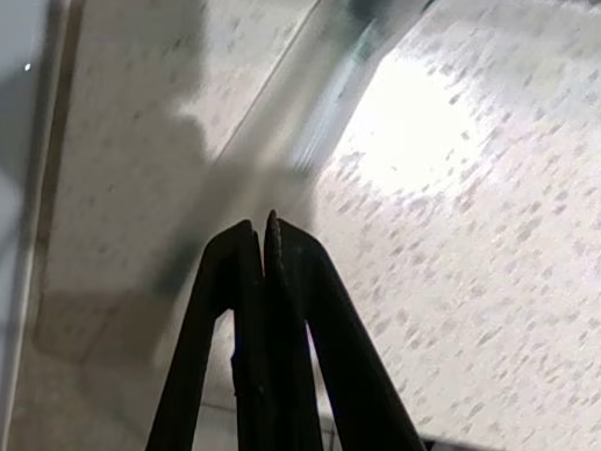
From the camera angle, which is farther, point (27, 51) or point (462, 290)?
point (27, 51)

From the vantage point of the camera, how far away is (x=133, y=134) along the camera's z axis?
0.982ft

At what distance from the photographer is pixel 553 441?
1.059 ft

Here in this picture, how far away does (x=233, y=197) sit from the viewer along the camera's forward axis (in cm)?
30.4

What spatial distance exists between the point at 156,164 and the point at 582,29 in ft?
0.545

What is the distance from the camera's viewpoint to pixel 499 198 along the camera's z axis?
0.307 meters

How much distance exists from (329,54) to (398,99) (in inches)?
1.24

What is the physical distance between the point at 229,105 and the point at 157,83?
0.030 meters

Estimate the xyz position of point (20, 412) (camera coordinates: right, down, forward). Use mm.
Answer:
(-226, 150, 579)

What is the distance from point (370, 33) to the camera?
0.298 m

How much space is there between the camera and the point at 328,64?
0.299 meters

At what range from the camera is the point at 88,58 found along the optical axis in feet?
0.966

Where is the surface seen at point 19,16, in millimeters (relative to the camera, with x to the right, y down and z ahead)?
(-191, -142, 504)

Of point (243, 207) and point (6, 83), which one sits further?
point (6, 83)

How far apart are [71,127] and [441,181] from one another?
0.484ft

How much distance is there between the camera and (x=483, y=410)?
321mm

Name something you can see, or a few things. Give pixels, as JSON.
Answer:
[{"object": "clear-wrapped toothbrush", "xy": [322, 108]}]
